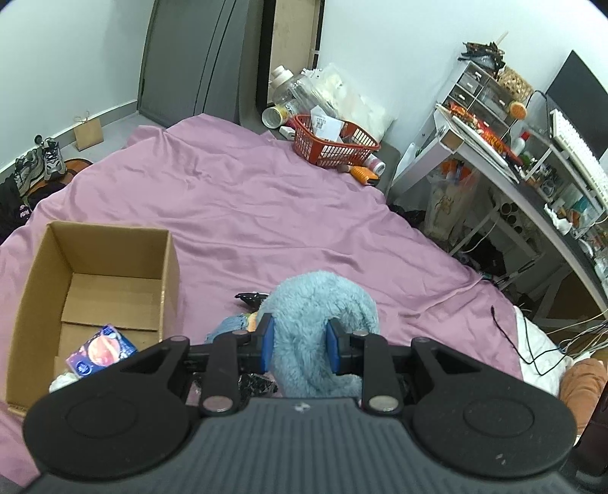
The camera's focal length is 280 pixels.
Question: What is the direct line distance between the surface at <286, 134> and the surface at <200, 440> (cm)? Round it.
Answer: Straight line: 75 centimetres.

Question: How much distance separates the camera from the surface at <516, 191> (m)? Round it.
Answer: That's 0.46 metres.

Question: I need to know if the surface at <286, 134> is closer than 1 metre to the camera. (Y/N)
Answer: Y

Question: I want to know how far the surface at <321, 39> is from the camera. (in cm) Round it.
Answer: 81 centimetres.

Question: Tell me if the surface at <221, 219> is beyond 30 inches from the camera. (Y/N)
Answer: N

